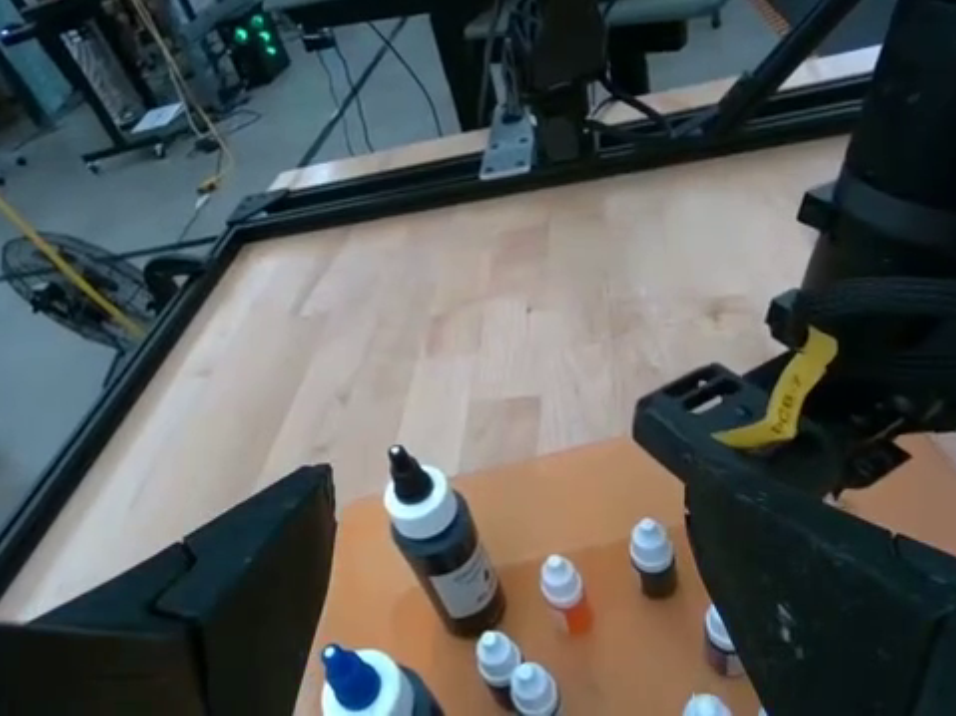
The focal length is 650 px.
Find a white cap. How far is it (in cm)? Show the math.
Position in the image: (649, 539)
Endpoints: (651, 519), (651, 571)
Span in pixels = 571 − 519 = 52 px
Real span ≈ 2.3 cm
Depth = focal length × real span / span in pixels = 650 × 2.3 / 52 = 28.7 cm
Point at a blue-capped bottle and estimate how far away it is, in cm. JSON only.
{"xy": [374, 687], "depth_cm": 19.6}
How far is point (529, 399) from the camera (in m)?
0.420
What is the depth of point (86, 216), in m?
3.617
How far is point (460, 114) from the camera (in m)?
1.055
